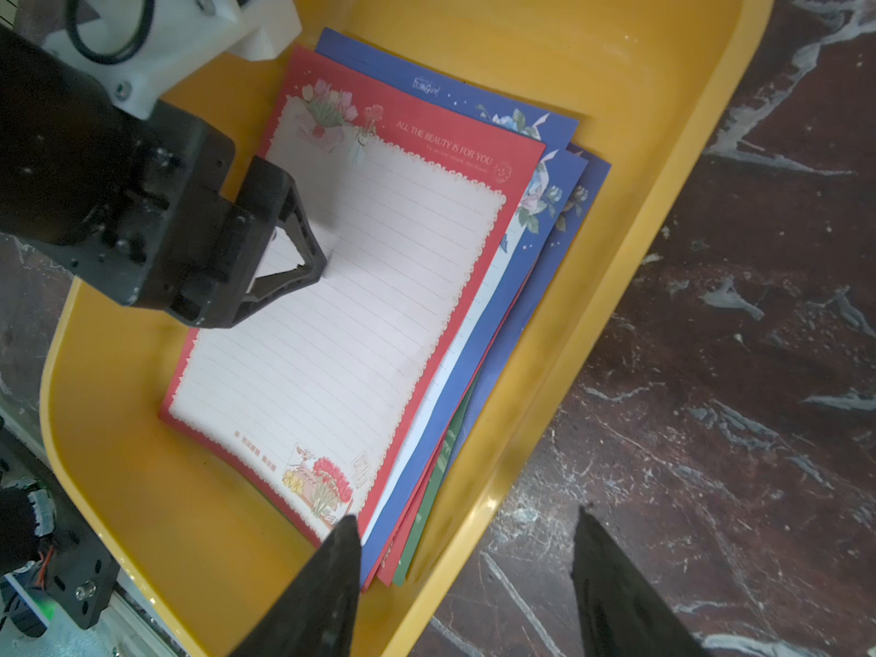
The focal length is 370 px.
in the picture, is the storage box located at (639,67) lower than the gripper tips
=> No.
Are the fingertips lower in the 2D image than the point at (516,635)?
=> No.
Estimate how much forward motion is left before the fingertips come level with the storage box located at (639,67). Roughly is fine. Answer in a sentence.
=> In the pointing direction, the distance still to close between the jaws and the storage box located at (639,67) is 15 cm.
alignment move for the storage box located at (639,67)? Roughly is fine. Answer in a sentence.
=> Lining up the fingers on the storage box located at (639,67) means moving them 8 cm right and 11 cm up.
